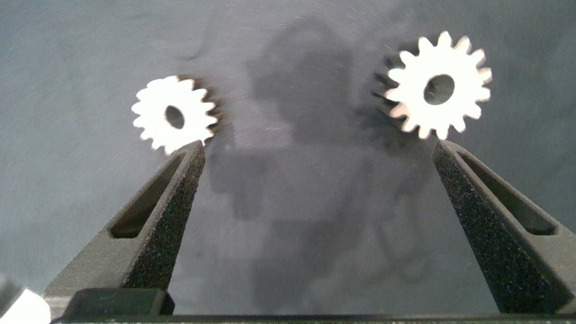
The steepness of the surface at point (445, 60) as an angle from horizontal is 8 degrees.
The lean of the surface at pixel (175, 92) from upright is 88 degrees.
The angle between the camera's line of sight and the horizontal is 71 degrees.
